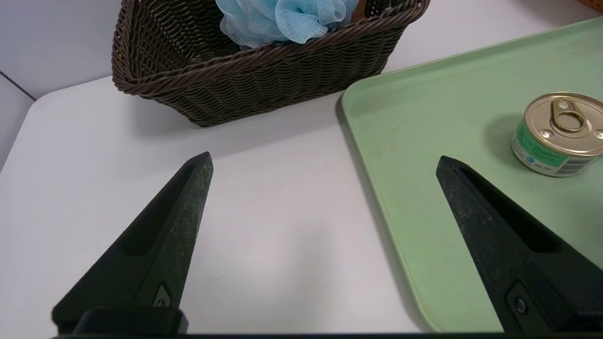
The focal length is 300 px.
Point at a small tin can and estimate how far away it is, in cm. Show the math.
Pixel: (560, 134)
Edge pixels: (557, 92), (557, 176)
Size in pixels = 176 − 92 = 84 px
Actual size ≈ 7.3 cm
Distance = focal length × actual size ÷ size in pixels = 300 × 7.3 ÷ 84 = 26.1 cm
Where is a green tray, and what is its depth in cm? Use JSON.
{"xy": [423, 141], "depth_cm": 29.8}
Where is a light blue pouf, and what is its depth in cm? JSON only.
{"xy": [282, 16], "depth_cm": 23.9}
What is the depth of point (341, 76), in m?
0.327
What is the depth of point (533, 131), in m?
0.242
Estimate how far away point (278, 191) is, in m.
0.296
